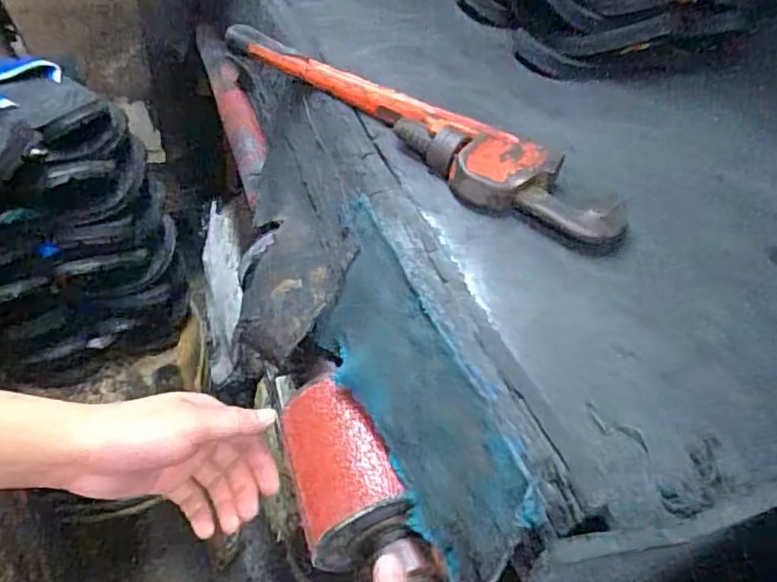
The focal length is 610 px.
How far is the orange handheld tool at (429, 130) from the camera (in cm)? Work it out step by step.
Opposite edges: (229, 46), (622, 207)
Real span parallel to the image plane ≈ 31.2 cm
Span in the image = sqrt((622 - 229)^2 + (207 - 46)^2) = 425 px
Depth = focal length * real span / span in the image = 610 * 31.2 / 425 = 44.8 cm
